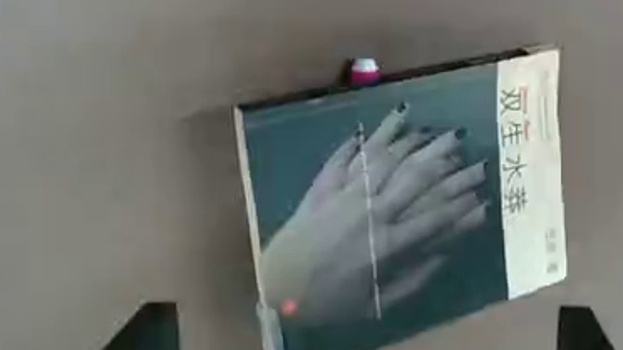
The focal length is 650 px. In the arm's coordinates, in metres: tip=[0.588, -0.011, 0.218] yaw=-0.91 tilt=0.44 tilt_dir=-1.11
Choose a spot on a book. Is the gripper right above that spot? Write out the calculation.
Book: at (396, 210)
Spot straight below the gripper: (235, 133)
Offset right in the picture ≈ 0.090 m
Offset up in the picture ≈ -0.059 m
Picture right, in the arm's axes = (cos(yaw), sin(yaw)) = (cos(-0.91), sin(-0.91)) = (0.614, -0.790)
Picture up, in the arm's axes = (-sin(yaw), cos(yaw)) = (0.790, 0.614)
Move = offset right × picture right + offset up × picture up = 0.090 × (0.614, -0.790) + (-0.059) × (0.790, 0.614) = (0.009, -0.107) m
New position = tip + move = (0.588, -0.011) + (0.009, -0.107) = (0.597, -0.118) m
Distance to move = √(0.009² + (-0.107)²) = 0.107 m
Lined up (within 0.02 m)? 0.107 ≥ 0.02, so no
